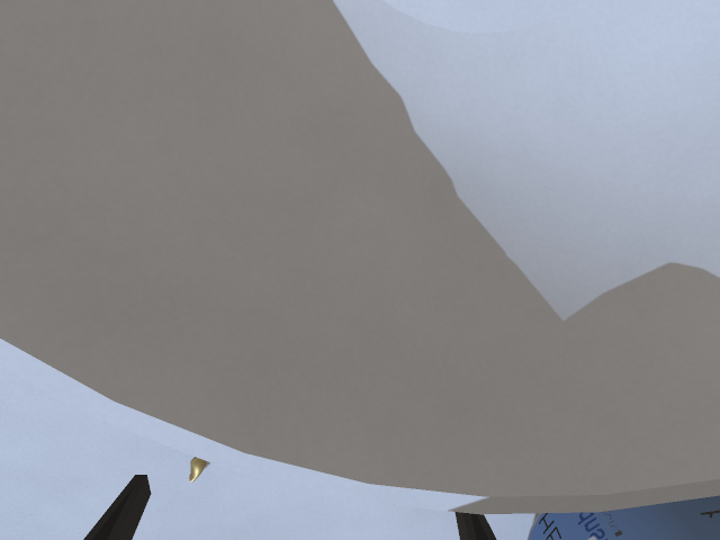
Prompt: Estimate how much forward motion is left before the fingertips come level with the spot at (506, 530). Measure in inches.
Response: Close to 0.9 in.

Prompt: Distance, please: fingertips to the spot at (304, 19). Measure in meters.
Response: About 0.100 m.

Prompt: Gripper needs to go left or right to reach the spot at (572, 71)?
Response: Going by the photo, right.

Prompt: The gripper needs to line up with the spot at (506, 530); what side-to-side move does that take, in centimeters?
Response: It comes to 6.0 cm to the right.

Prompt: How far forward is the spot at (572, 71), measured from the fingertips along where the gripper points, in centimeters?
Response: 1.6 cm forward.

